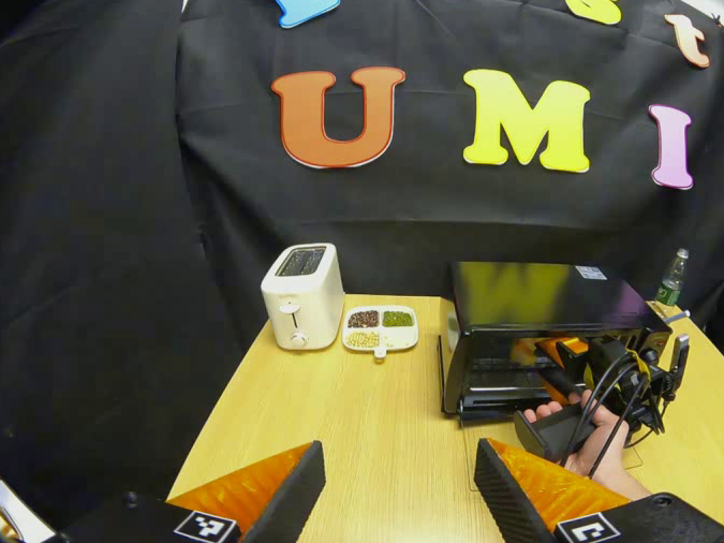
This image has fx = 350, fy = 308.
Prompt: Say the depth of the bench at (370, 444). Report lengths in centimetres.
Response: Looks like 41.0 centimetres.

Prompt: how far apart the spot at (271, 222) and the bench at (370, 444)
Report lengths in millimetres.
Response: About 602 millimetres.

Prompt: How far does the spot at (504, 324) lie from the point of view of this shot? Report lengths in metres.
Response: It's 0.373 metres away.

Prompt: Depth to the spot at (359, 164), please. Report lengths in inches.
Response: Close to 30.1 inches.

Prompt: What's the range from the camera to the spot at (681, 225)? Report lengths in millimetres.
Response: 661 millimetres, roughly.

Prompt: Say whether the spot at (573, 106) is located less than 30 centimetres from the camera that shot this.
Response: no

